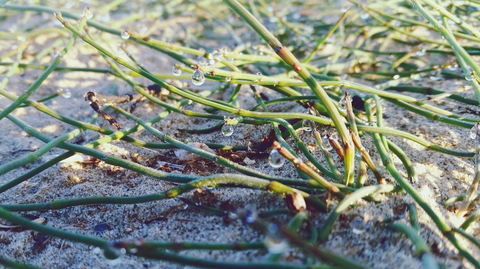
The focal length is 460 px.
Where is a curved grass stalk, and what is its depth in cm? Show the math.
Location: (261, 116)
Edge pixels: (60, 18), (471, 153)
Size in pixels = sqrt((471 - 60)^2 + (153 - 18)^2) = 433 px
True size ≈ 10.0 cm
Distance from the camera = focal length * true size / size in pixels = 460 * 10.0 / 433 = 10.6 cm
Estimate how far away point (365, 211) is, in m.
0.089
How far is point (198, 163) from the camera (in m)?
0.110
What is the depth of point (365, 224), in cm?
8.6
